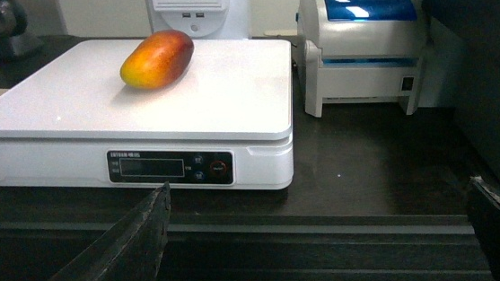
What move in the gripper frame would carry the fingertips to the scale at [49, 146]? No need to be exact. 10 inches left, then 6 inches down, then 9 inches forward
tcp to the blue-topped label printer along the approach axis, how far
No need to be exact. About 16 inches
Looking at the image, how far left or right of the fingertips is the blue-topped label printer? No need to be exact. 4 inches right
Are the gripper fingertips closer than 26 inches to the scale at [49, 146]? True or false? True
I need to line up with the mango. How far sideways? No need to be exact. 6 inches left
